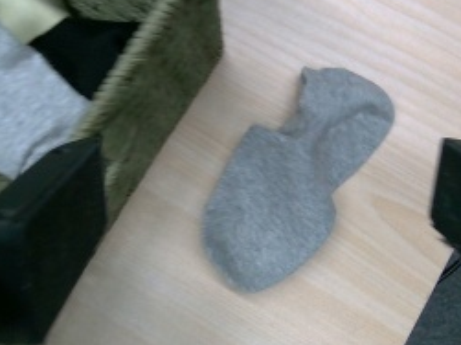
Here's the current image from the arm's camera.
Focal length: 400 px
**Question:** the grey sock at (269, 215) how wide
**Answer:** Around 6.6 cm.

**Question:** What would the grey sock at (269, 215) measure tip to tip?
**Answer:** Around 15.2 cm.

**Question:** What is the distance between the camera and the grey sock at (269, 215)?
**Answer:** Around 24.6 cm.

